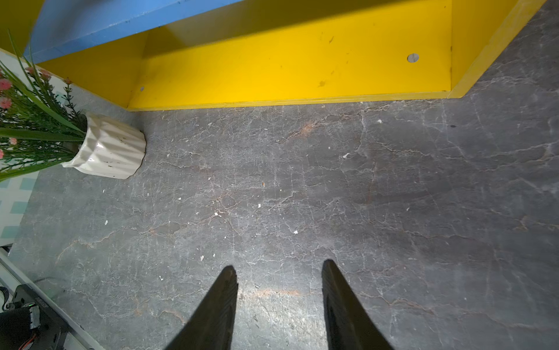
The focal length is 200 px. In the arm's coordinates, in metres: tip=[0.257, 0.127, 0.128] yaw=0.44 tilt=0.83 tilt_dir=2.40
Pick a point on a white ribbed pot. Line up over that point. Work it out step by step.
White ribbed pot: at (111, 152)
Spot straight below the gripper: (319, 255)
Gap right in the image ≈ -0.299 m
Gap up in the image ≈ 0.126 m
Image right, in the arm's axes = (cos(yaw), sin(yaw)) = (cos(0.44), sin(0.44)) = (0.905, 0.426)
Image up, in the arm's axes = (-sin(yaw), cos(yaw)) = (-0.426, 0.905)
Move = gap right × image right + gap up × image up = -0.299 × (0.905, 0.426) + 0.126 × (-0.426, 0.905) = (-0.324, -0.013) m
Goal = tip + move = (0.257, 0.127) + (-0.324, -0.013) = (-0.067, 0.114) m
Length of the move = √((-0.324)² + (-0.013)²) = 0.324 m
Lined up to begin with (within 0.02 m)? 0.324 ≥ 0.02, so no
